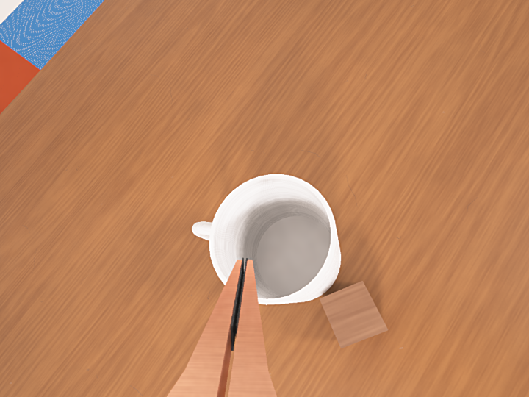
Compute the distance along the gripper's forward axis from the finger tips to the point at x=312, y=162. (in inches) Around 6.7in.
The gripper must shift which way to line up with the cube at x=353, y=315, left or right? Right.
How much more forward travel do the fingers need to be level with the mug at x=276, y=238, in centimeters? Around 12.4cm.
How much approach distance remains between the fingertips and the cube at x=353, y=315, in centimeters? Around 4.4cm.
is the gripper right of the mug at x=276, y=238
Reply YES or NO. NO.
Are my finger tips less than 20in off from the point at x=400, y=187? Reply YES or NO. YES.
